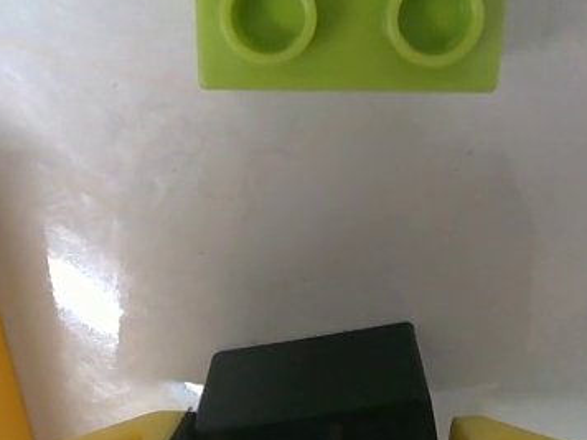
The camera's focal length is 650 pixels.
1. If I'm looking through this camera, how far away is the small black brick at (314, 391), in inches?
approx. 3.4 in
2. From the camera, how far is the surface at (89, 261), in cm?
approx. 9.7 cm
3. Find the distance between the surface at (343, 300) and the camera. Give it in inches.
approx. 3.8 in
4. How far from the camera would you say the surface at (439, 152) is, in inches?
approx. 3.5 in
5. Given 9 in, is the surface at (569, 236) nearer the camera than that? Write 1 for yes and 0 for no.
1
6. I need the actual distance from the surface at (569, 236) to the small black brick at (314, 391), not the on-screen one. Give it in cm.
approx. 4.3 cm
